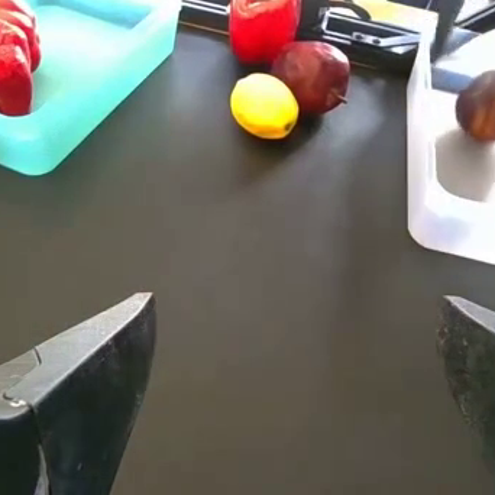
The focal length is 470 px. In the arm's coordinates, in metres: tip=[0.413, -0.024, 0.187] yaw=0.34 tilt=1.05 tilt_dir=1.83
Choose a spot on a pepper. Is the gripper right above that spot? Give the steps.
Pepper: pixel (264, 15)
Spot straight below the gripper: below the image
Offset right in the image: about 0.026 m
Offset up in the image: about 0.421 m
Image right, in the arm's axes = (cos(yaw), sin(yaw)) = (cos(0.34), sin(0.34)) = (0.943, 0.333)
Image up, in the arm's axes = (-sin(yaw), cos(yaw)) = (-0.333, 0.943)
Move = offset right * image right + offset up * image up = 0.026 * (0.943, 0.333) + 0.421 * (-0.333, 0.943) = (-0.116, 0.406) m
Goal = tip + move = (0.413, -0.024) + (-0.116, 0.406) = (0.297, 0.382) m
Distance to move = sqrt((-0.116)^2 + 0.406^2) = 0.422 m
Lined up (within 0.02 m)? 0.422 >= 0.02, so no
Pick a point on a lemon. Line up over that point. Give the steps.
Lemon: pixel (264, 104)
Spot straight below the gripper: below the image
Offset right in the image: about 0.026 m
Offset up in the image: about 0.298 m
Image right, in the arm's axes = (cos(yaw), sin(yaw)) = (cos(0.34), sin(0.34)) = (0.943, 0.333)
Image up, in the arm's axes = (-sin(yaw), cos(yaw)) = (-0.333, 0.943)
Move = offset right * image right + offset up * image up = 0.026 * (0.943, 0.333) + 0.298 * (-0.333, 0.943) = (-0.075, 0.290) m
Goal = tip + move = (0.413, -0.024) + (-0.075, 0.290) = (0.338, 0.266) m
Distance to move = sqrt((-0.075)^2 + 0.290^2) = 0.300 m
Lined up to begin with (within 0.02 m)? 0.300 >= 0.02, so no
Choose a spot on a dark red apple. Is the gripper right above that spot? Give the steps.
Dark red apple: pixel (494, 104)
Spot straight below the gripper: below the image
Offset right in the image: about 0.235 m
Offset up in the image: about 0.311 m
Image right, in the arm's axes = (cos(yaw), sin(yaw)) = (cos(0.34), sin(0.34)) = (0.943, 0.333)
Image up, in the arm's axes = (-sin(yaw), cos(yaw)) = (-0.333, 0.943)
Move = offset right * image right + offset up * image up = 0.235 * (0.943, 0.333) + 0.311 * (-0.333, 0.943) = (0.118, 0.372) m
Goal = tip + move = (0.413, -0.024) + (0.118, 0.372) = (0.531, 0.348) m
Distance to move = sqrt(0.118^2 + 0.372^2) = 0.390 m
Lined up (within 0.02 m)? 0.390 >= 0.02, so no
